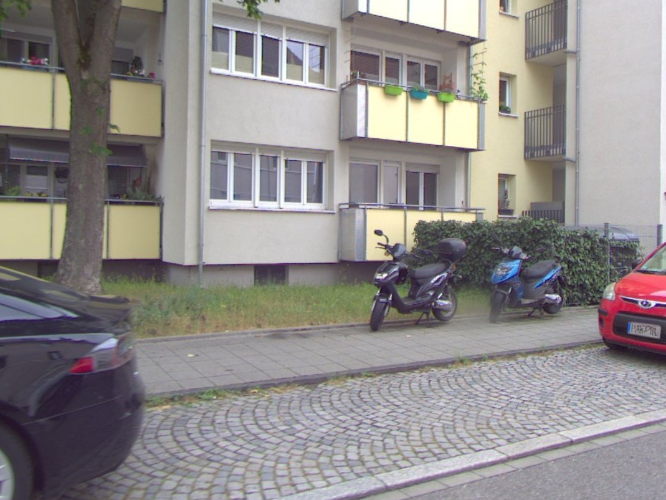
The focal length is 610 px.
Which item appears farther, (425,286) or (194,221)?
(194,221)

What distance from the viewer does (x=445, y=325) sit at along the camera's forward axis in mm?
8519

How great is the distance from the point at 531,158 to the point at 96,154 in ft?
43.4

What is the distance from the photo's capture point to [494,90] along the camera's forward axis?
1796 cm

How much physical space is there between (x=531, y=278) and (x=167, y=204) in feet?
25.5

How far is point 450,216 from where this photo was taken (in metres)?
13.1

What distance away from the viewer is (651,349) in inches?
301

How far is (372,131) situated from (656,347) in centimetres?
810

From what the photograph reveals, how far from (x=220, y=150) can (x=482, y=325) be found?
7.37 meters

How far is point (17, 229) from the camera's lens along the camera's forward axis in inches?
500

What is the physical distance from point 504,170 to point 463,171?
198cm

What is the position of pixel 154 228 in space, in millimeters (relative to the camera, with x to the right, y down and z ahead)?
(-4132, -476, 14044)

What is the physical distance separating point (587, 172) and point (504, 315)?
26.1 ft

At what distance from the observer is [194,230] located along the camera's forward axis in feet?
41.7

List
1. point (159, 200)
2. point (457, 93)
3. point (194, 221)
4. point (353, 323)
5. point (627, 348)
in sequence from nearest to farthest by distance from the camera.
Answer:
1. point (627, 348)
2. point (353, 323)
3. point (194, 221)
4. point (159, 200)
5. point (457, 93)

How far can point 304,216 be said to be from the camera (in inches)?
556

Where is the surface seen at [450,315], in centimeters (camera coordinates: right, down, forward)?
(176, 94, 938)

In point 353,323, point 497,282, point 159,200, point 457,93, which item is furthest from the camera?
point 457,93

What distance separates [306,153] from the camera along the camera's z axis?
47.6 ft

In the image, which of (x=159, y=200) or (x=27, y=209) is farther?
(x=159, y=200)

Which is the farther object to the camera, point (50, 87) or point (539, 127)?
point (539, 127)

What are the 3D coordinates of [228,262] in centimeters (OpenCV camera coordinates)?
(-229, 26, 1342)

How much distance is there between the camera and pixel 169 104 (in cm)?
1322
